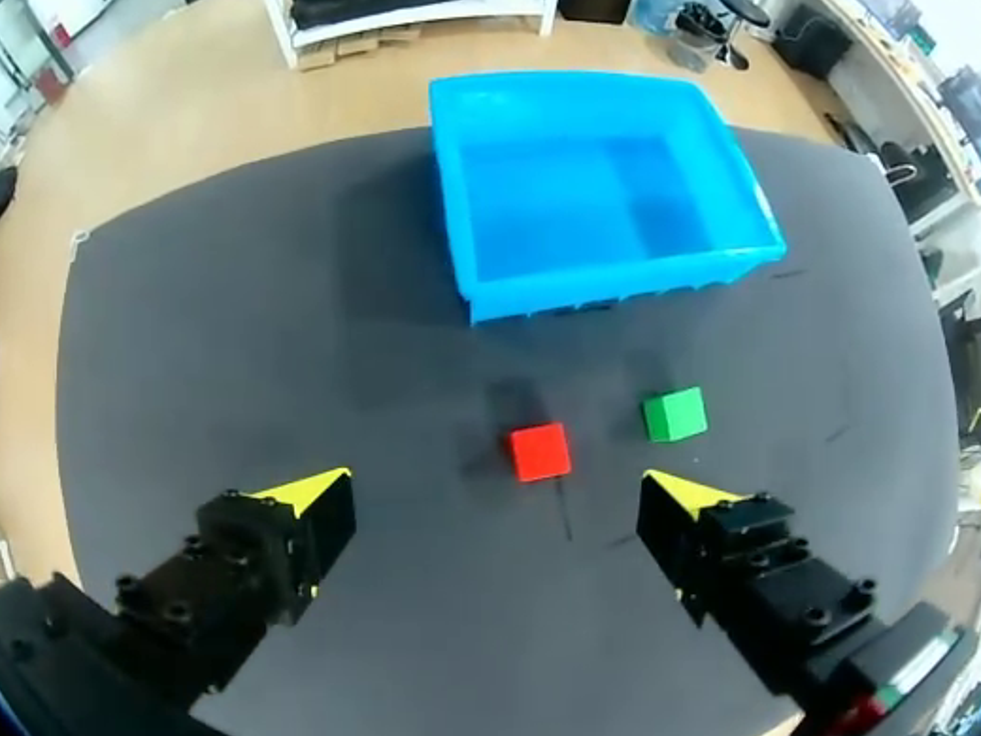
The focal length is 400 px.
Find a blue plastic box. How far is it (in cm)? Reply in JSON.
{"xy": [597, 189], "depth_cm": 29.6}
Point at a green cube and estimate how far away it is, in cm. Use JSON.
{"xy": [676, 416], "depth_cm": 22.6}
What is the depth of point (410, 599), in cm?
20.7
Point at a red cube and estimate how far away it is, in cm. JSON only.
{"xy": [538, 446], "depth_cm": 21.7}
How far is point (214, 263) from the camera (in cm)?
25.8
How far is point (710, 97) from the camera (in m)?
1.388
